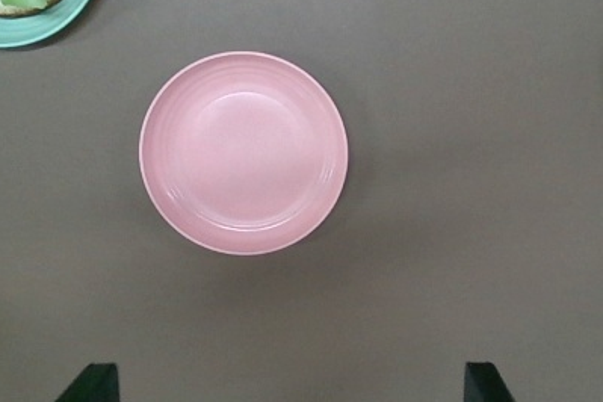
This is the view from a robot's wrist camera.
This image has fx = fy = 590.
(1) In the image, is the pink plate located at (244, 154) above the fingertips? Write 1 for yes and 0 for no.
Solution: 1
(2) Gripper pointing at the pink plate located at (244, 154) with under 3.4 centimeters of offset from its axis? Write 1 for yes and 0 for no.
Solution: 0
